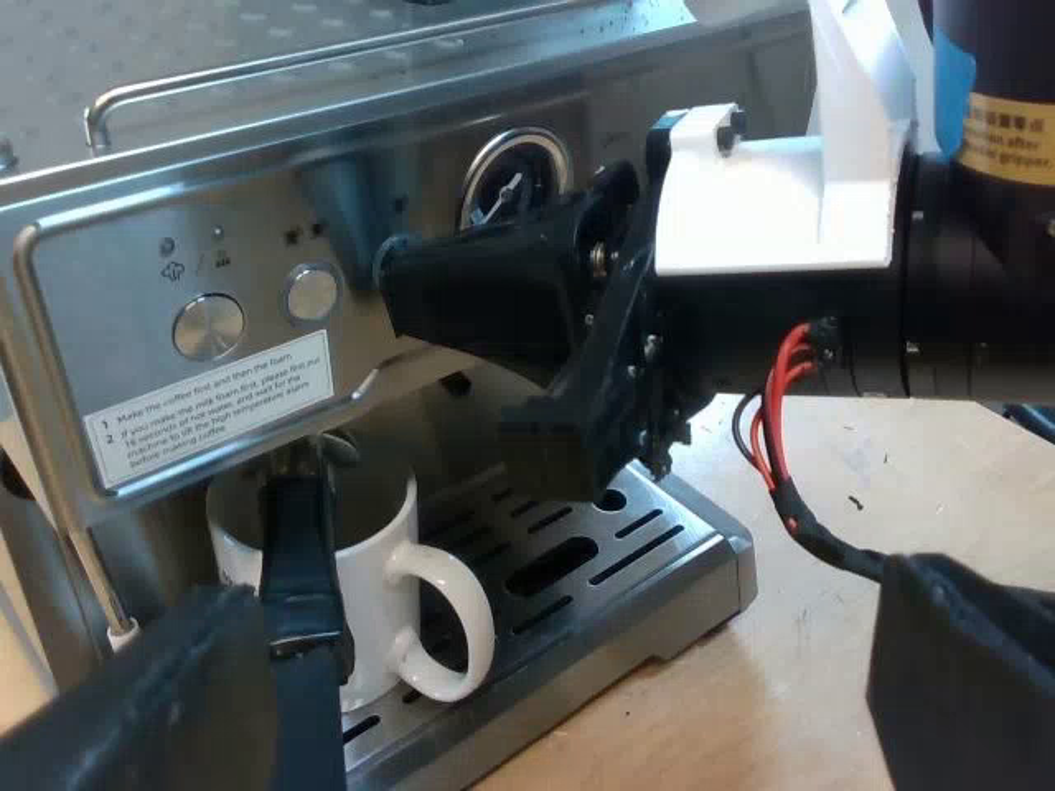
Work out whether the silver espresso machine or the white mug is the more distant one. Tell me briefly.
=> Probably the white mug.
